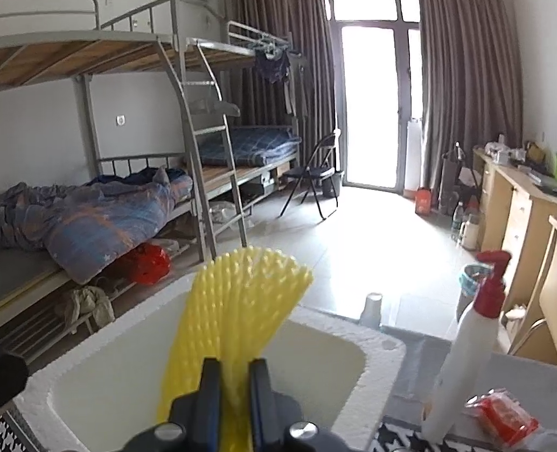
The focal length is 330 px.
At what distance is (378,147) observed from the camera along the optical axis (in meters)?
3.676

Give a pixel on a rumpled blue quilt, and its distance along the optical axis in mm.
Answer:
[92, 217], 1264 mm

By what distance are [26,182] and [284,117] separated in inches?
110.52

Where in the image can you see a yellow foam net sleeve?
[233, 325]

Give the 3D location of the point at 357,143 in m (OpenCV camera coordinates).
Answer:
(0.943, -0.989, 3.753)

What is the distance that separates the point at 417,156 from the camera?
347.8cm

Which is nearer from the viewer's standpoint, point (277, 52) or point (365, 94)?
point (277, 52)

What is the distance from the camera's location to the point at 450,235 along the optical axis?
266.0 cm

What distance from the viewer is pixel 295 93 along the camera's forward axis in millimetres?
3436

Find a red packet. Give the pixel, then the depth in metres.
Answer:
(503, 416), 0.252 metres

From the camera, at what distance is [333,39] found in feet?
10.994

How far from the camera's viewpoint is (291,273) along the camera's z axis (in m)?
0.143

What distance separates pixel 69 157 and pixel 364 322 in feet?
8.364

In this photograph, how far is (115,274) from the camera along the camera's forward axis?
5.809ft

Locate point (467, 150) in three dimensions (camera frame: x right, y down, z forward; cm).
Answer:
(200.5, -86.6, 303.3)

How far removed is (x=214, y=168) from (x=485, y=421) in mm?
2717

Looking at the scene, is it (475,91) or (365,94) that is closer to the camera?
(475,91)

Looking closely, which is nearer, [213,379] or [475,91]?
[213,379]

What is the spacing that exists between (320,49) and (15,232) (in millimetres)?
3362

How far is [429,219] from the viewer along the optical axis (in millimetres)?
3033
